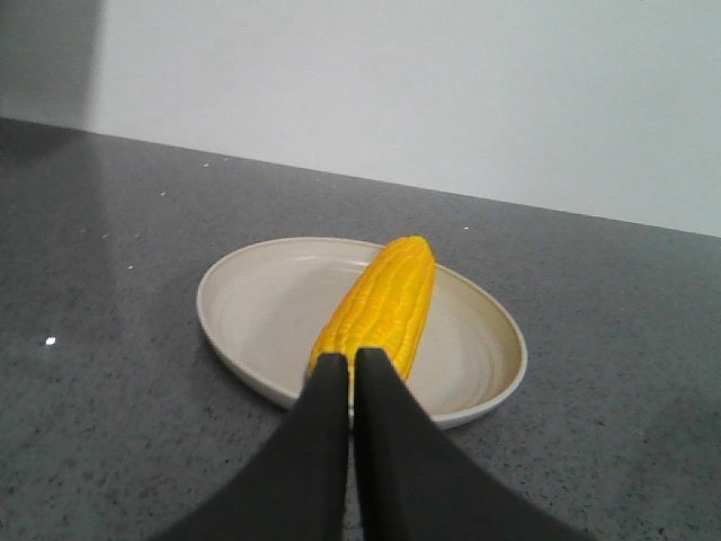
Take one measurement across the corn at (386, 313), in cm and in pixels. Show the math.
Actual span ≈ 4.6 cm
Edge pixels: (347, 295), (423, 331)
Span in the image = √((423 − 347)² + (331 − 295)²) = 84 px
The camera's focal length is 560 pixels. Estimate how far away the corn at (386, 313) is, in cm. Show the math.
Distance from the camera = focal length × actual span ÷ span in the image = 560 × 4.6 ÷ 84 = 30.7 cm
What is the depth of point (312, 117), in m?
0.637
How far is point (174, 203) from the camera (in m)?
0.487
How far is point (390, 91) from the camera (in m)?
0.626
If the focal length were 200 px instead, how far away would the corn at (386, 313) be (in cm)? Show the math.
Distance from the camera = focal length × actual span ÷ span in the image = 200 × 4.6 ÷ 84 = 11.0 cm
